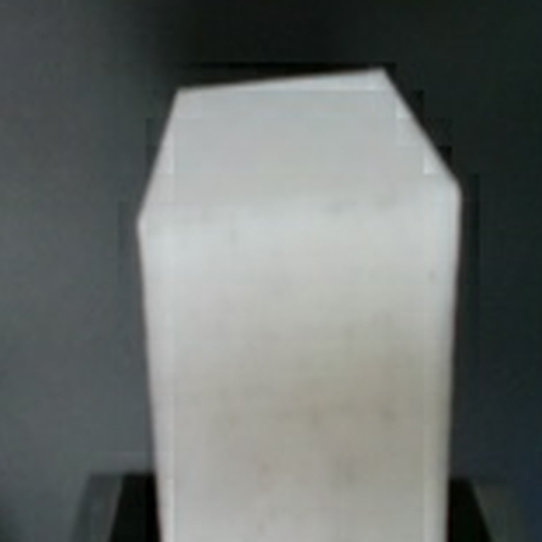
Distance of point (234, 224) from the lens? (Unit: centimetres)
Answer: 5.7
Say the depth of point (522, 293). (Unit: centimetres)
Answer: 13.7
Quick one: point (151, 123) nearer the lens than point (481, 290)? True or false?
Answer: true
